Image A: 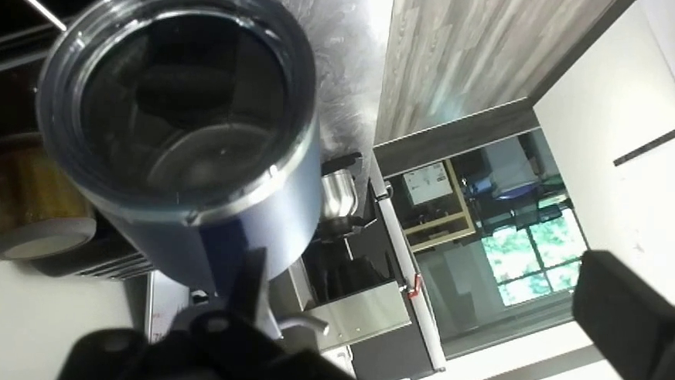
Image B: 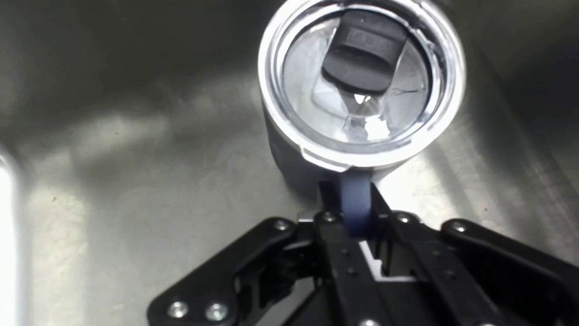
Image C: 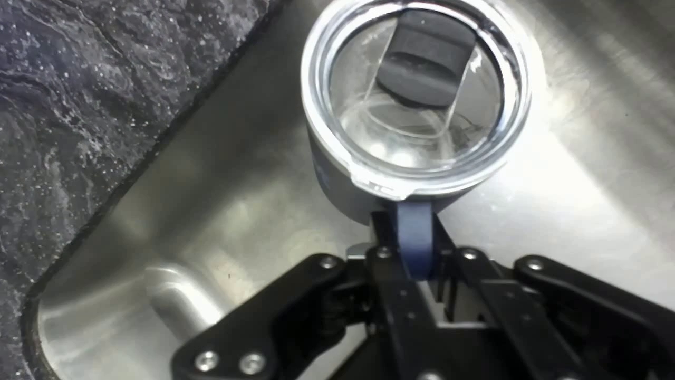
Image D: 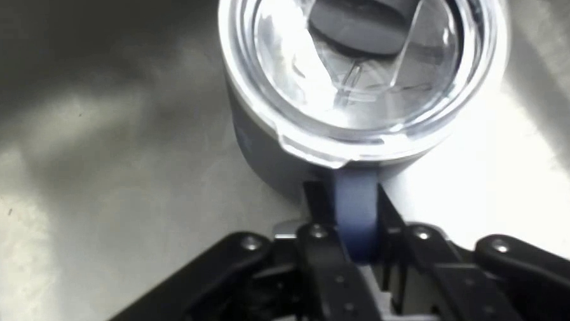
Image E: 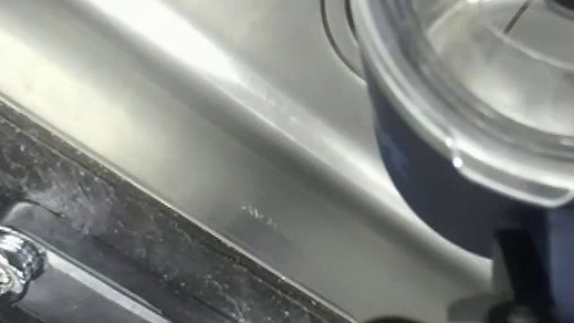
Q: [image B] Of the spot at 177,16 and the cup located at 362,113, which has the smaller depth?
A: cup located at 362,113
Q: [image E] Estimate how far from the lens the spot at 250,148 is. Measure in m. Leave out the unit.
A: 0.52
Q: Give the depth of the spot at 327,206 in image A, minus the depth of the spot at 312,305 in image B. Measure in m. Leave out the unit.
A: 1.54
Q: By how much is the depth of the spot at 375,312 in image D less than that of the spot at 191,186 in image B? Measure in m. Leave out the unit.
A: 0.18
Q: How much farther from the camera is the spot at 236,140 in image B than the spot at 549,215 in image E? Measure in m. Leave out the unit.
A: 0.14
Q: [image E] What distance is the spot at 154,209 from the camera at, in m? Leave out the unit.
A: 0.44
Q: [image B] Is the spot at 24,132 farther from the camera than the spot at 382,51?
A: Yes.
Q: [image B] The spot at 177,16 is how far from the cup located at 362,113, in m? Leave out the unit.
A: 0.17
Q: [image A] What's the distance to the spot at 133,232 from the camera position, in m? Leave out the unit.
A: 0.18
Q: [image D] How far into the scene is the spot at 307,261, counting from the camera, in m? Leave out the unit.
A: 0.11
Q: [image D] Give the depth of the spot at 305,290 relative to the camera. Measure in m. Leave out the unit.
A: 0.11
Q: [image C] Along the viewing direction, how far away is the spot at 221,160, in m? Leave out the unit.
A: 0.31
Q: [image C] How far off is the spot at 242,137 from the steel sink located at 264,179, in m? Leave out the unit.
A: 0.05
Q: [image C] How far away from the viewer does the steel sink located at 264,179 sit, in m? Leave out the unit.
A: 0.34
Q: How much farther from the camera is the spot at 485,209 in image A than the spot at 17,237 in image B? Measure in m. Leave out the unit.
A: 5.83
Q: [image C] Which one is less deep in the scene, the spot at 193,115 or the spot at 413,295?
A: spot at 413,295
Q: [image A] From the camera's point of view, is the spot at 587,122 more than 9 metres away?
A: No.
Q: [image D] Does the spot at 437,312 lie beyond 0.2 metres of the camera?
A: No.
